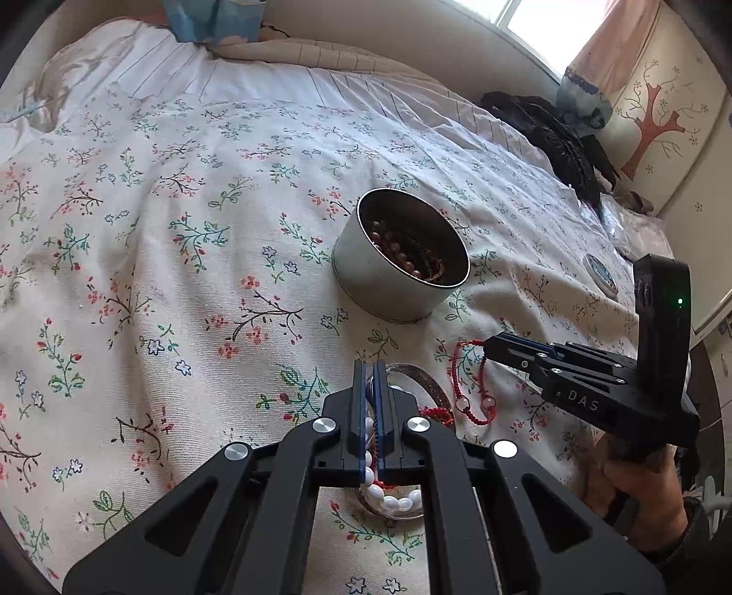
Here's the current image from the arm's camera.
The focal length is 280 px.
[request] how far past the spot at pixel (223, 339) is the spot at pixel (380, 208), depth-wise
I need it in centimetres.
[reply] 8.5
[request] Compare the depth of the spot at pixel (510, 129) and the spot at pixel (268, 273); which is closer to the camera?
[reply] spot at pixel (268, 273)
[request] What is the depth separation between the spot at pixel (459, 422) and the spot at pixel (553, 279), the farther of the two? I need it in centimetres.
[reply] 9.8
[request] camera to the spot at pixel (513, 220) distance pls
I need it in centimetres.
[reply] 35.0
